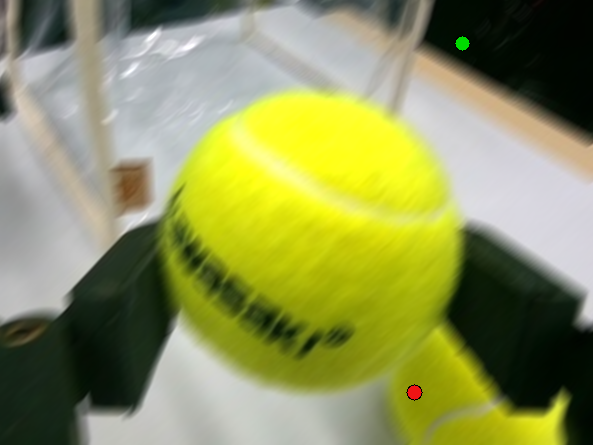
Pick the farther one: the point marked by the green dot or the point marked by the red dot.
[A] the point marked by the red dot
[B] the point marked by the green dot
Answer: [B]
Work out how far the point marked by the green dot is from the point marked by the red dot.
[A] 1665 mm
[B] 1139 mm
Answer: [A]
